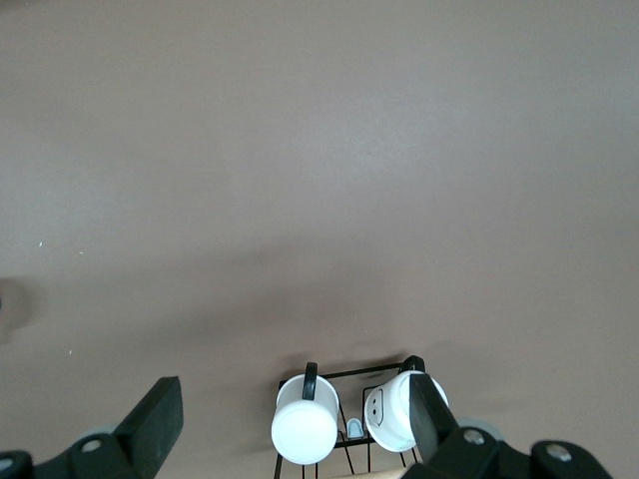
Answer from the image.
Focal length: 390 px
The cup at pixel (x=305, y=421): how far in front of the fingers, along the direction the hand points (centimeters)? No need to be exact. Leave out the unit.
32
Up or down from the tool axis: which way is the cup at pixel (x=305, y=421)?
down
